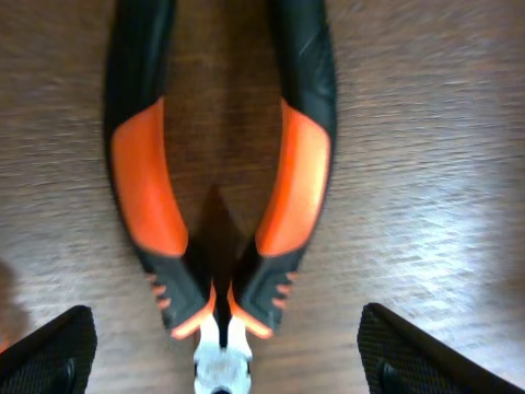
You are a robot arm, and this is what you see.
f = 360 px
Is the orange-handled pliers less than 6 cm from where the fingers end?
Yes
